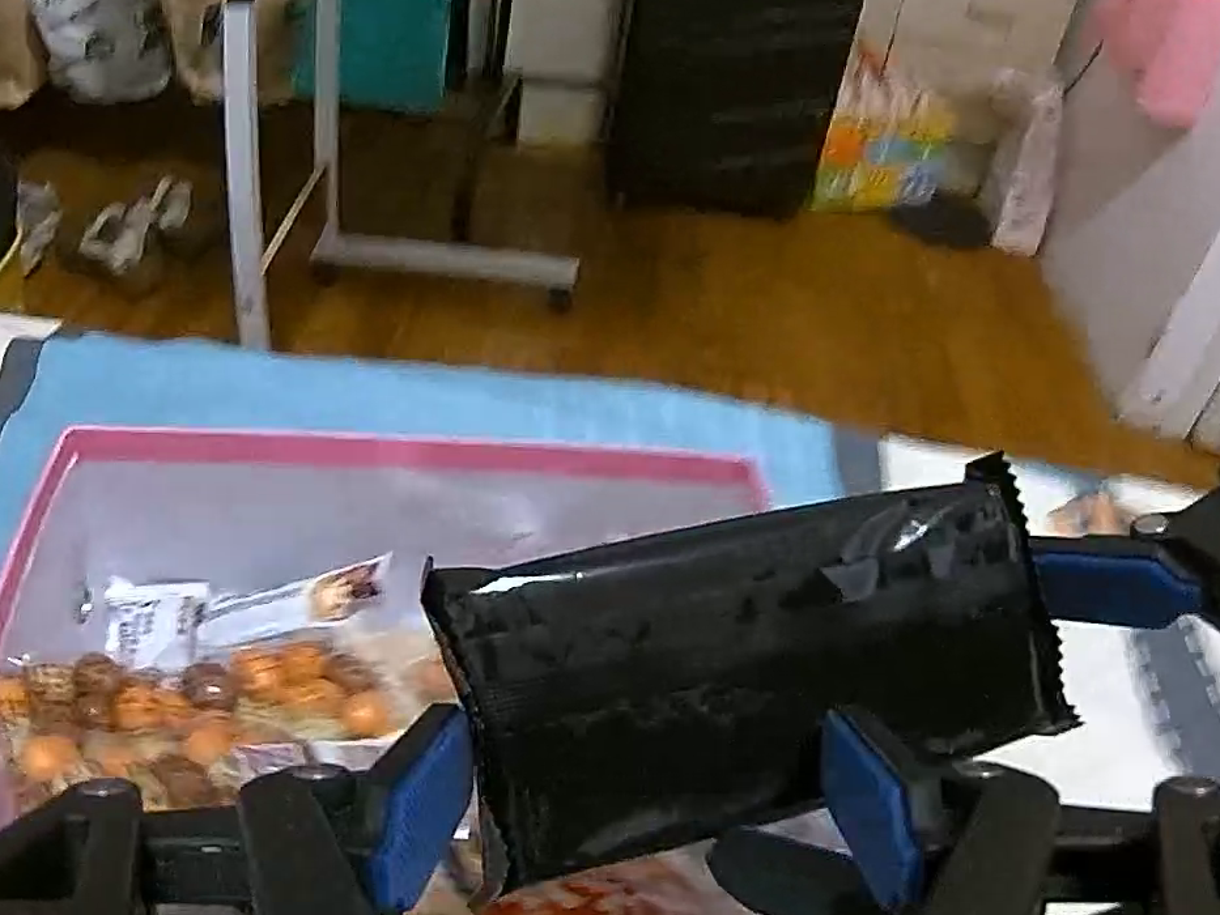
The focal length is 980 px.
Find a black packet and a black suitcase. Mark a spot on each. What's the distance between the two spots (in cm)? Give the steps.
Black packet: pixel (645, 689), depth ≈ 16.7 cm
Black suitcase: pixel (732, 34), depth ≈ 138.3 cm
Offset across the image ≈ 75.4 cm
Depth offset = 138.3 - 16.7 = 121.6 cm
Distance = √(offset across the image² + depth offset²) = √(75.4² + 121.6²) = 143.1 cm
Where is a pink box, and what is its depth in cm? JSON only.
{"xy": [246, 511], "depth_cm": 38.7}
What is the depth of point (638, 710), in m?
0.17
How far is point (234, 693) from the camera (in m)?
0.31
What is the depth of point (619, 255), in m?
1.51
